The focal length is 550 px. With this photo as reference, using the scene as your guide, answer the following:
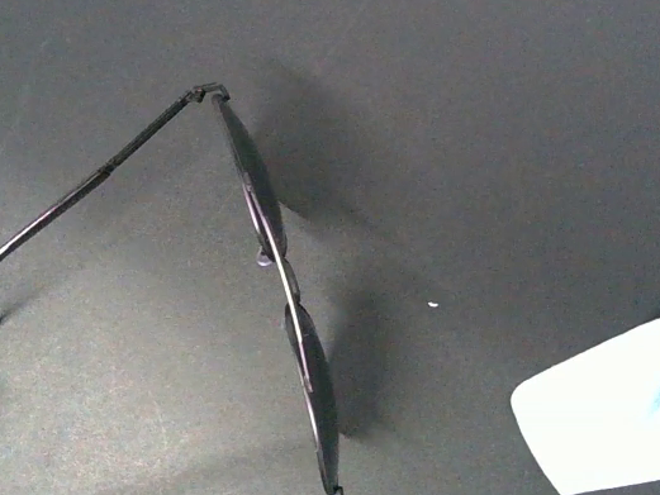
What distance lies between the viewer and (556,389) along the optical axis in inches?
7.98

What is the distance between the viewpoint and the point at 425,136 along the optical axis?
0.215 m

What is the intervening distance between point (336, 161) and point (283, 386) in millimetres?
90

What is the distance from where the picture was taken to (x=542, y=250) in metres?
0.208

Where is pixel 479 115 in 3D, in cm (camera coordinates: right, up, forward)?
(5.8, 5.1, 21.4)

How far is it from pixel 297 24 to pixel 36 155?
0.405 ft

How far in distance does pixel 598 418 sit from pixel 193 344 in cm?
15.1

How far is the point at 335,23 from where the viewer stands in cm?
22.0

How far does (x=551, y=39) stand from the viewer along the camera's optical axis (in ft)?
0.701

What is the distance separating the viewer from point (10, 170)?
0.226 metres

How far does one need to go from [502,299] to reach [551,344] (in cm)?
2.4

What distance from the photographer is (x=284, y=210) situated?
0.711 feet

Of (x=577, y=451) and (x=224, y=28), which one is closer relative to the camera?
(x=577, y=451)

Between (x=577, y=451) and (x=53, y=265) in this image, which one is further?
(x=53, y=265)

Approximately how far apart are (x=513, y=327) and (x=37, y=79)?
0.221 metres

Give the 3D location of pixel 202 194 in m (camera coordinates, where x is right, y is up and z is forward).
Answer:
(-0.052, 0.022, 0.219)

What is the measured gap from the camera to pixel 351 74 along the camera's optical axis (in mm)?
219

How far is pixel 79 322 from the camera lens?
219mm

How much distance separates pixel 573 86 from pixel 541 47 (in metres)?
0.020

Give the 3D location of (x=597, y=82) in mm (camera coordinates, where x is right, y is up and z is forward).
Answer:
(102, 63, 211)
